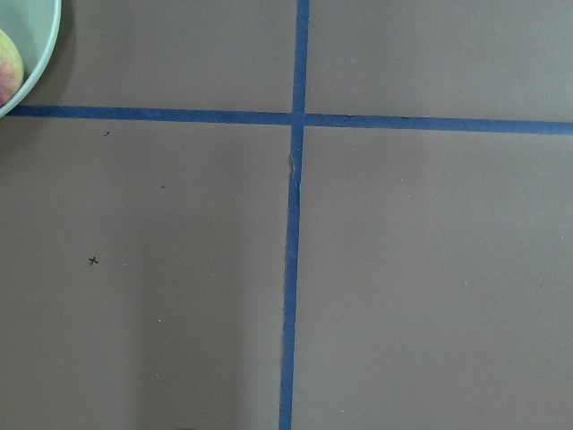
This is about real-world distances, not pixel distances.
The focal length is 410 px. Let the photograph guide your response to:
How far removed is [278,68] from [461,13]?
15.8cm

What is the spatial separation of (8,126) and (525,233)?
1.449 feet

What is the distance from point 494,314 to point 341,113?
20.9cm

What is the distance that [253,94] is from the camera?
34.5 centimetres

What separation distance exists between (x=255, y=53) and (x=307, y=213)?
5.54 inches

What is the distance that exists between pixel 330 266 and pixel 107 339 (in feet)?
0.643

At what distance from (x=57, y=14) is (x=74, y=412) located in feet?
1.060

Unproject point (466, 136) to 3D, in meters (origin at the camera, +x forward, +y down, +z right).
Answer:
(0.342, -0.064, 0.148)

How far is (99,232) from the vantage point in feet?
1.137

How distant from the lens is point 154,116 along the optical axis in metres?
0.347

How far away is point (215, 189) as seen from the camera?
13.60 inches

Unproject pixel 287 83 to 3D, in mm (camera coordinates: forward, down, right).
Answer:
(345, -108, 0)

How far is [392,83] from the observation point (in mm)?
344

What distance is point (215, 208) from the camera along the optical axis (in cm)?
34.5

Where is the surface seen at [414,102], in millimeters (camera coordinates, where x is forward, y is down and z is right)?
(343, -92, 106)

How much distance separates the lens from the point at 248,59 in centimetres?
34.6

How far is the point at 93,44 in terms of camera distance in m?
0.348

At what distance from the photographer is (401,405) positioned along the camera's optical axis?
0.342 metres
